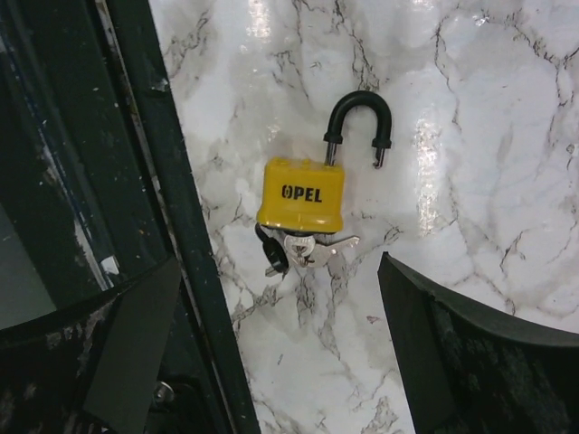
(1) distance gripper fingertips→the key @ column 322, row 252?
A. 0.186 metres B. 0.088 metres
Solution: B. 0.088 metres
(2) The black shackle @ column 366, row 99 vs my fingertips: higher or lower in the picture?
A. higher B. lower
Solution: A. higher
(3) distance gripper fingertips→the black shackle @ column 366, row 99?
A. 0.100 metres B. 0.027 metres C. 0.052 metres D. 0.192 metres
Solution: A. 0.100 metres
